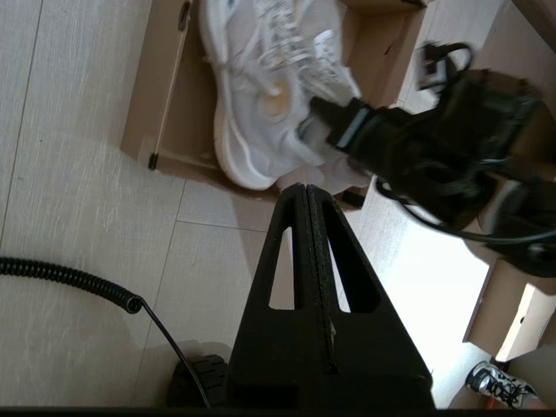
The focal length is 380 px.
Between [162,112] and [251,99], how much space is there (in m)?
0.10

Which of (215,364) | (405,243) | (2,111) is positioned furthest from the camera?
(405,243)

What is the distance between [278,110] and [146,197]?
0.689 ft

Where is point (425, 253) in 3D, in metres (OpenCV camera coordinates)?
(0.358, 0.110, 0.916)

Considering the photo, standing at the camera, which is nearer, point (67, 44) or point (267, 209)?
point (67, 44)

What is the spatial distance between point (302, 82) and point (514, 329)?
1.07m

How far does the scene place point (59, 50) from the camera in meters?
0.39

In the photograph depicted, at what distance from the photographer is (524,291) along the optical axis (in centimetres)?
106.4

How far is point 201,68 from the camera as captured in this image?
0.47 m

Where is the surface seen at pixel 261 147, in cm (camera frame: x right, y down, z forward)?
(-1.9, -7.0, 43.5)

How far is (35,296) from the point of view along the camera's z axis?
1.464 feet

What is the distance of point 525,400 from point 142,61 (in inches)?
57.74

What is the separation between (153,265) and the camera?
522 millimetres

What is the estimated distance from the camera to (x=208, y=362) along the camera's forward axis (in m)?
0.54

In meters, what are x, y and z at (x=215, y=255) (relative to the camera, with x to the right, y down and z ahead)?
(-0.095, 0.071, 0.575)

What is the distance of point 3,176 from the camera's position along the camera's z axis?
15.61 inches

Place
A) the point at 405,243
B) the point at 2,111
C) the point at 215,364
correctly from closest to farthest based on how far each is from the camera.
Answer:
the point at 2,111, the point at 215,364, the point at 405,243

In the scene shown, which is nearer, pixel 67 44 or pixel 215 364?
pixel 67 44

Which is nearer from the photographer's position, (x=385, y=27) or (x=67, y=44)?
(x=67, y=44)

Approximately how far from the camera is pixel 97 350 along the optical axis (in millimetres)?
509

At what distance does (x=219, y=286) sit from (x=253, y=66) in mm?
341

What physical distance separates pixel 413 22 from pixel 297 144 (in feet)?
0.92

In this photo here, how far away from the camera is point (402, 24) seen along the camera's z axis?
0.55 m
